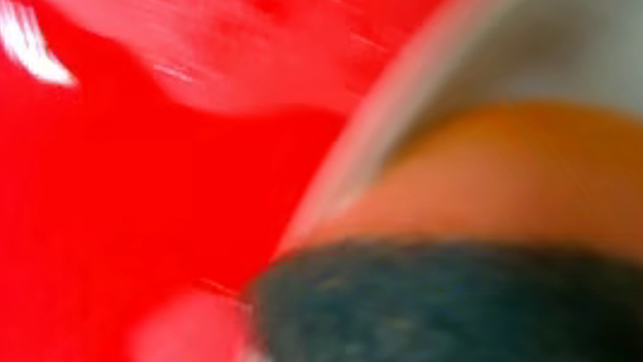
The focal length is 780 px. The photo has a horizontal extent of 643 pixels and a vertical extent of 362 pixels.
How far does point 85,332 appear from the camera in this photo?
0.101m

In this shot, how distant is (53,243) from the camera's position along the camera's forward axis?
0.099 m

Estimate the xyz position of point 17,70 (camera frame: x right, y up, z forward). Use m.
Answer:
(-0.032, 0.012, 0.095)

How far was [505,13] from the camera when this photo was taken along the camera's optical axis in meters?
0.084

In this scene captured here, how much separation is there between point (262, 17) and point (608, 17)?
39mm

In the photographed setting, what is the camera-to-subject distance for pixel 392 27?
9.0 cm

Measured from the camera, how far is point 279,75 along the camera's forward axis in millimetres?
93

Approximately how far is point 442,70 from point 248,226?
1.17 inches

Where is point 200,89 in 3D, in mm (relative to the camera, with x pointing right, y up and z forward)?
(-13, 10, 94)

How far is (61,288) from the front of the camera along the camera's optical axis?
0.100 m

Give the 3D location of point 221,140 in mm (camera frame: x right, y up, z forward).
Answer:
(-11, 5, 95)

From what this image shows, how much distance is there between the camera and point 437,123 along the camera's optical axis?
0.087 meters

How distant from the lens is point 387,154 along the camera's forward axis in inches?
3.47

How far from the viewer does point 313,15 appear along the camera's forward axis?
9.1 centimetres
